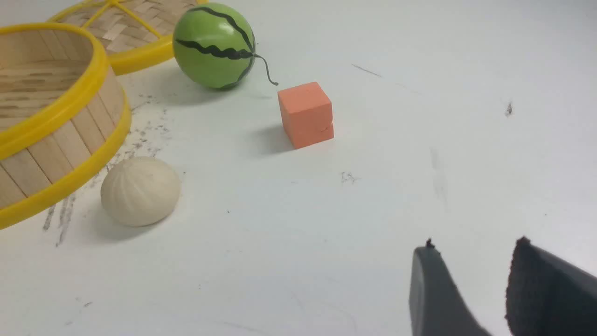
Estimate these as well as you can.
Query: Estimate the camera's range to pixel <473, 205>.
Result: 28.3 centimeters.
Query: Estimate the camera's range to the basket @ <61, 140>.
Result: 30.9 centimeters.
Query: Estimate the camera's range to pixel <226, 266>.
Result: 26.8 centimeters.
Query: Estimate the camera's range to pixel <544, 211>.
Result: 27.4 centimeters.
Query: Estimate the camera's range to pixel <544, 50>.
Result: 41.4 centimeters.
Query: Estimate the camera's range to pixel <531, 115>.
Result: 34.6 centimeters.
